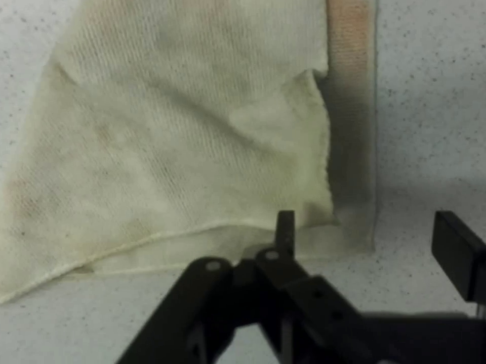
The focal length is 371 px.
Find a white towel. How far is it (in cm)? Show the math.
Position in the image: (171, 151)
Endpoints: (11, 158), (329, 148)
Apparent span = sqrt((329 - 11)^2 + (158 - 148)^2) = 318 px
Actual span ≈ 17.8 cm
Depth = focal length * actual span / apparent span = 371 * 17.8 / 318 = 20.8 cm
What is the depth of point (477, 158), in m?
0.225
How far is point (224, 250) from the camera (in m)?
0.239
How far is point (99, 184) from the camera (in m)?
0.217
